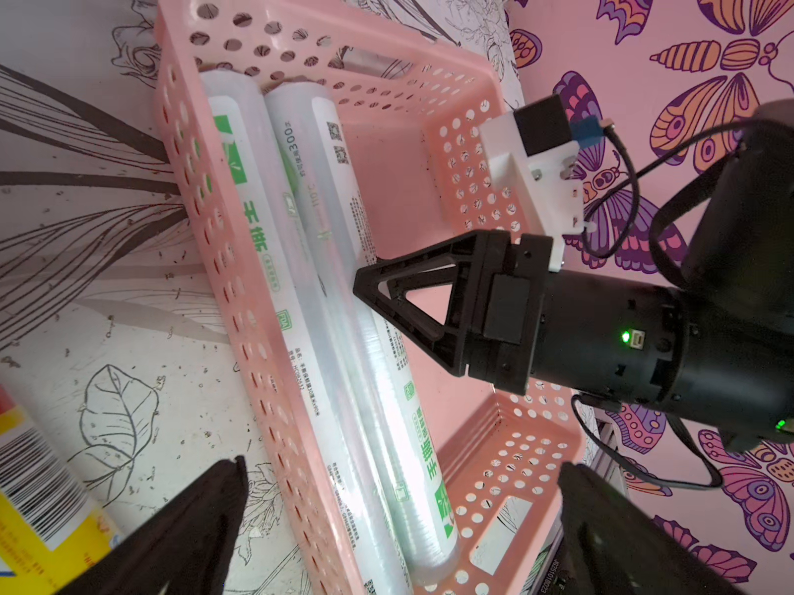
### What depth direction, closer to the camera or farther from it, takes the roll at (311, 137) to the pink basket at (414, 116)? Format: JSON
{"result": "farther"}

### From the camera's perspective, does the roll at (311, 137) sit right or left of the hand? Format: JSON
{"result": "left"}

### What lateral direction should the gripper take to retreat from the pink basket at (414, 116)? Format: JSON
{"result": "left"}

